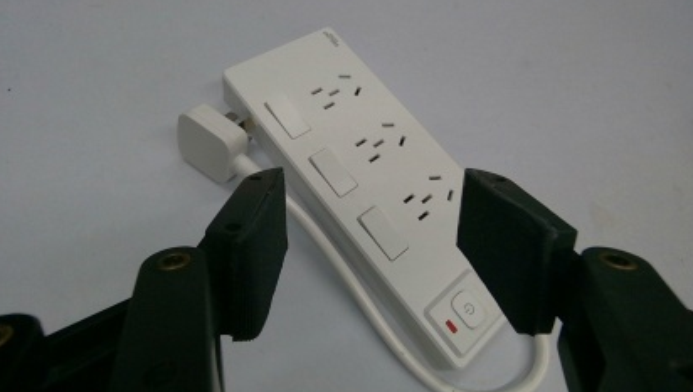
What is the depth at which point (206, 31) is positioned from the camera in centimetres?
25.9

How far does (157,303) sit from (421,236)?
0.159 metres

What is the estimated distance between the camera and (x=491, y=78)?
298mm

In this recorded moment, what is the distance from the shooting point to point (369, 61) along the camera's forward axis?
0.278m

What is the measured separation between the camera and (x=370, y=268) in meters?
0.193

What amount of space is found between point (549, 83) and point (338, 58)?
0.192 m

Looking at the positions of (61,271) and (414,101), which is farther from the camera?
(414,101)

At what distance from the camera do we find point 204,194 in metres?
0.213

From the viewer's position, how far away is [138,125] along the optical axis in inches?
8.70

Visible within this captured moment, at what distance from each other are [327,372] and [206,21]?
248mm

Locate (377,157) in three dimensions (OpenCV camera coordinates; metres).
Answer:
(0.019, -0.023, 0.218)

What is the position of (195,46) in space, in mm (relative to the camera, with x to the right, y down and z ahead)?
(-104, -104, 252)

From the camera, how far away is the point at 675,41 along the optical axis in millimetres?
377

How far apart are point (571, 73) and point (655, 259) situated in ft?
0.556

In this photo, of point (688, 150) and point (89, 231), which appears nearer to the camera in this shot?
point (89, 231)

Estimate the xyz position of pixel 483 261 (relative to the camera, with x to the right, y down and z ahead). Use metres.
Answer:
(0.037, 0.018, 0.098)

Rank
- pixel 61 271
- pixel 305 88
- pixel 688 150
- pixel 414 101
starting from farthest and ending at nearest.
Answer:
1. pixel 688 150
2. pixel 414 101
3. pixel 305 88
4. pixel 61 271

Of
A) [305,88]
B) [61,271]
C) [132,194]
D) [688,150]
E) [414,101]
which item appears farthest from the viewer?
[688,150]

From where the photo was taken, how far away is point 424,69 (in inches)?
11.29

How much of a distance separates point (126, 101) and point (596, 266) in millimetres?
252

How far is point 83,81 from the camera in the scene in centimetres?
22.5

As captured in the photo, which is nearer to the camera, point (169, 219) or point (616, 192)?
point (169, 219)

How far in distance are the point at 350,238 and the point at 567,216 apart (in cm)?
16.9
